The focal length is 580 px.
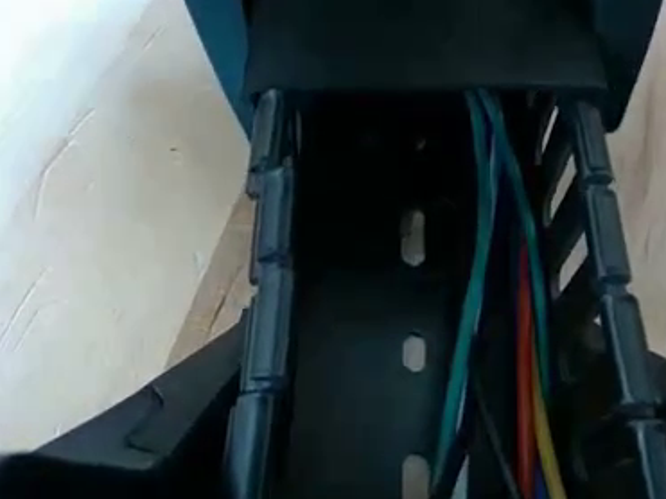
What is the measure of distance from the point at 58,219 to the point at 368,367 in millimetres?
98

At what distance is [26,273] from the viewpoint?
0.160m

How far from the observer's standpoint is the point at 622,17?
4.09 inches

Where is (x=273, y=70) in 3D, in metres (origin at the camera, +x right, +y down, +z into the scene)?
(-0.010, -0.032, 0.102)

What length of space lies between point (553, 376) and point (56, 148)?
153 mm

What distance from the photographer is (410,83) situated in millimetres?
101

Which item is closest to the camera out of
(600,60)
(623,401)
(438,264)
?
(623,401)

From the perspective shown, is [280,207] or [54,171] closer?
[280,207]

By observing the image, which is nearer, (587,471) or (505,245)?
(587,471)

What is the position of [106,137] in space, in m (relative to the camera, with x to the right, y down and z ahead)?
(-0.068, -0.034, 0.177)

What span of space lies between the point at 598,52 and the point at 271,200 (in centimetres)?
6.4

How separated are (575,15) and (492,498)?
95 millimetres

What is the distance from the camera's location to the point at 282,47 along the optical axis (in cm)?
10.5

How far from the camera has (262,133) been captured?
97 millimetres

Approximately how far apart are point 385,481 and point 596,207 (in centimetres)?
7.6

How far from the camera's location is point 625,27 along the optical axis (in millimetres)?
105

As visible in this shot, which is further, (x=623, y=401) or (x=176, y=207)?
(x=176, y=207)

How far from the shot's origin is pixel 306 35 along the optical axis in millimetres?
106

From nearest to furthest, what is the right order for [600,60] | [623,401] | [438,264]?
[623,401] < [600,60] < [438,264]

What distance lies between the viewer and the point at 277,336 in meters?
0.078

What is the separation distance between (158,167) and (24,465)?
144 mm

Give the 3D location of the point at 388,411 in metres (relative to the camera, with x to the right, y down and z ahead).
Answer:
(0.013, 0.037, 0.132)

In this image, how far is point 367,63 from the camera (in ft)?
0.340
